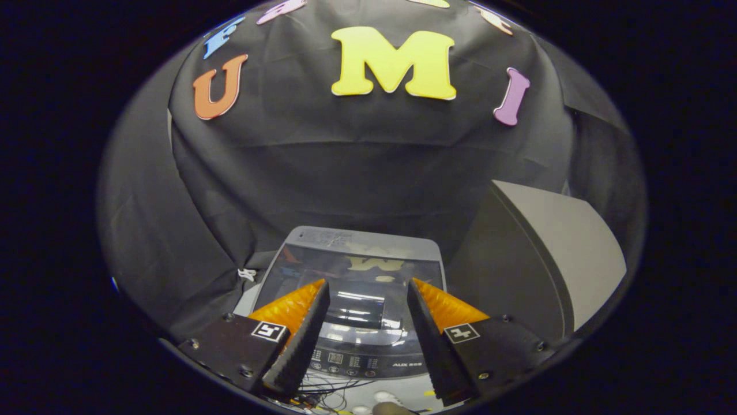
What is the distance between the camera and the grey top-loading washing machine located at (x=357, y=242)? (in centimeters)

37.8

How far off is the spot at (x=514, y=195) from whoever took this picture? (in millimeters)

214

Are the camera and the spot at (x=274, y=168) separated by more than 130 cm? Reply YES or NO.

NO

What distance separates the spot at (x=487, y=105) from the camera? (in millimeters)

418

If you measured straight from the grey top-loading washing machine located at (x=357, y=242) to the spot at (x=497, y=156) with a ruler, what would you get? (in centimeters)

60.0

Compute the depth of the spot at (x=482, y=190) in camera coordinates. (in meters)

0.635

